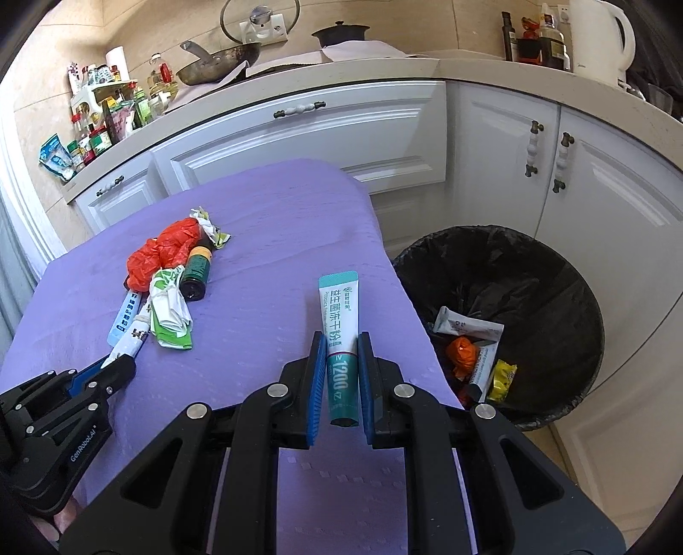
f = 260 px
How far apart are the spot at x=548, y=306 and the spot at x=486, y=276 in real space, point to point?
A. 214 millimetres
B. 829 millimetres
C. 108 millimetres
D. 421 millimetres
C
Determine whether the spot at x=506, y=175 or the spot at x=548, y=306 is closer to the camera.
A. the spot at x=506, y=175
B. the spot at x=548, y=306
B
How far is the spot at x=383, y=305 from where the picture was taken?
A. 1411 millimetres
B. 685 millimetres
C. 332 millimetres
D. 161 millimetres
D
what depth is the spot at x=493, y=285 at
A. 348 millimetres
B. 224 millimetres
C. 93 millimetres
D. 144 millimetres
A
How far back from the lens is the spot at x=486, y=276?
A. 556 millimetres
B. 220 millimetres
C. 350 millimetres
C
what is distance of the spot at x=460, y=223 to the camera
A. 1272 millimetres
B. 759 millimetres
B
